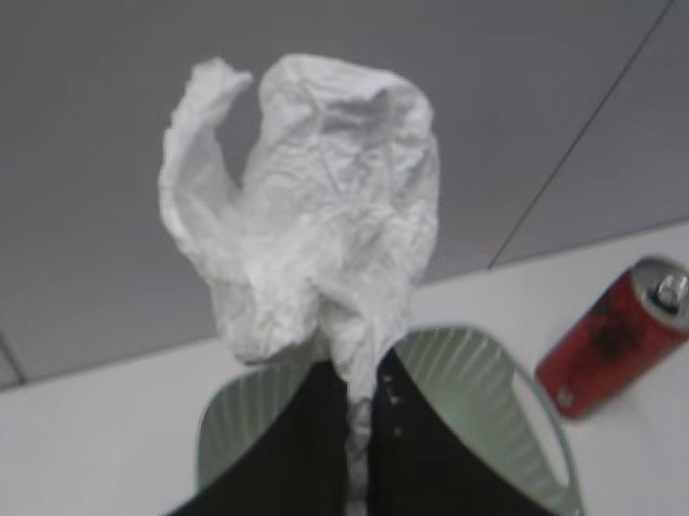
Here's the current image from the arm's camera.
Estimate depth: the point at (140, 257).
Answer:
352 millimeters
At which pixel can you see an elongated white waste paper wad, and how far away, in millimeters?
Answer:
(312, 204), 103 millimeters
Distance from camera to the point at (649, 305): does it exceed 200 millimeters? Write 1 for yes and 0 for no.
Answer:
1
